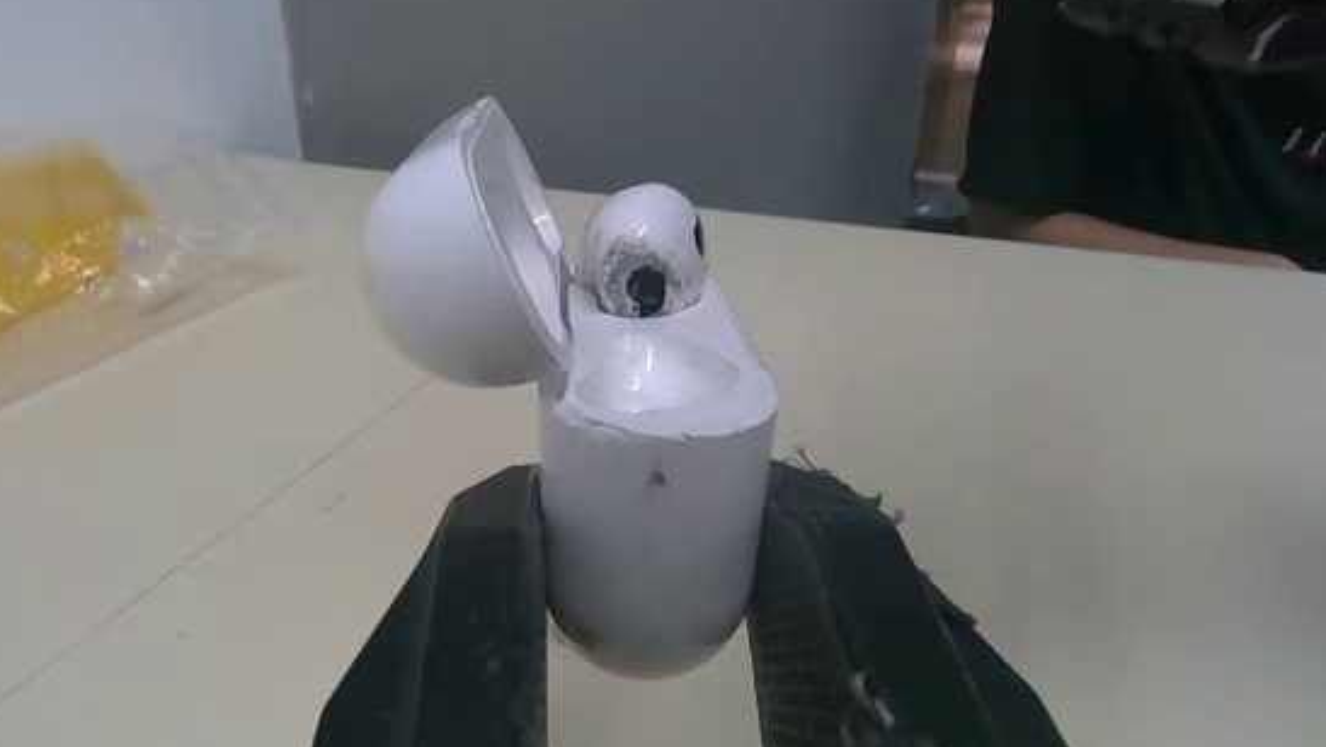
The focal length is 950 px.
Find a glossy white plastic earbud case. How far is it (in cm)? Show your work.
Pixel: (638, 355)
Endpoints: (450, 119), (742, 611)
Apparent span = √((742 − 450)² + (611 − 119)²) = 572 px
Actual span ≈ 5.0 cm
Distance = focal length × actual span ÷ apparent span = 950 × 5.0 ÷ 572 = 8.3 cm
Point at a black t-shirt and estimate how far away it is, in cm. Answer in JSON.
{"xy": [1111, 129], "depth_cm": 82.2}
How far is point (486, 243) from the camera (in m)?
0.075
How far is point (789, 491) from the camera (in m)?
0.083
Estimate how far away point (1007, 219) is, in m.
0.849
